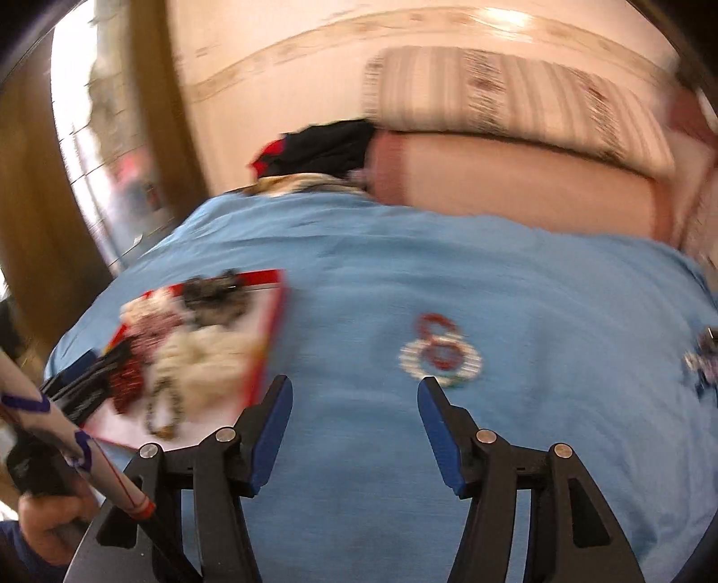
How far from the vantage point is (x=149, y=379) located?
0.243m

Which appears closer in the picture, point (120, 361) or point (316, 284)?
point (120, 361)

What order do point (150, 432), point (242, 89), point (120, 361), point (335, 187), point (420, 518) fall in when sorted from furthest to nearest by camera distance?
point (242, 89) > point (335, 187) > point (150, 432) > point (120, 361) > point (420, 518)

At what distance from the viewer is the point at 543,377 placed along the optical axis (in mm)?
216

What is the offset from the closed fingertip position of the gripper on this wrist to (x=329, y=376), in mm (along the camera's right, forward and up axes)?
(-26, 129, -28)

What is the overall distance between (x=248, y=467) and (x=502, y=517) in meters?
0.067

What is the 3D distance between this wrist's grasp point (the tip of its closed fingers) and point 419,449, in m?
0.108

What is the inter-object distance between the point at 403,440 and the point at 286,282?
0.273 metres

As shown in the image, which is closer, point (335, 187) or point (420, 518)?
point (420, 518)

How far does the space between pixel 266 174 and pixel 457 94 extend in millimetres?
600

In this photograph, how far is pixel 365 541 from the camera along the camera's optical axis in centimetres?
13.8

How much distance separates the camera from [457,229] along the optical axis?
45.4 centimetres

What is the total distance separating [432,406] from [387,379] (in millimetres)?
156

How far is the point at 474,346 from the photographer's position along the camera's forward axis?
258mm

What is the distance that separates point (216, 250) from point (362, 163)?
429 millimetres

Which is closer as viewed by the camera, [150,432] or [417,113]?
[150,432]

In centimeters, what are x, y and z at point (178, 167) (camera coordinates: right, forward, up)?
(-76.3, 89.8, 61.7)

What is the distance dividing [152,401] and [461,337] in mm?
332

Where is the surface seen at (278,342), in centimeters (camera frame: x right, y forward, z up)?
(-8.6, 30.0, -3.7)

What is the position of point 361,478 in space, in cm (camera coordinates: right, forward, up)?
(0.5, 17.8, -12.6)

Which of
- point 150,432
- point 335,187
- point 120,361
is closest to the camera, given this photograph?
point 120,361

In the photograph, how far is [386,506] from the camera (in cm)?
15.9

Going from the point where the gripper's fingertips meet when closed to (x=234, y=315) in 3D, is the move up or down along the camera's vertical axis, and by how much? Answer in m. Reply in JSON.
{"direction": "up", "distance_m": 0.029}

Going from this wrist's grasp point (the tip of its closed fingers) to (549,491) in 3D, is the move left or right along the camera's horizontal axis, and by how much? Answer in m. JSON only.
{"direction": "right", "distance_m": 0.053}

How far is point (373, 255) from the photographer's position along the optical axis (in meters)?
0.407

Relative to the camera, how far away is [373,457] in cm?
19.1

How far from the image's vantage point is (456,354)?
0.840ft
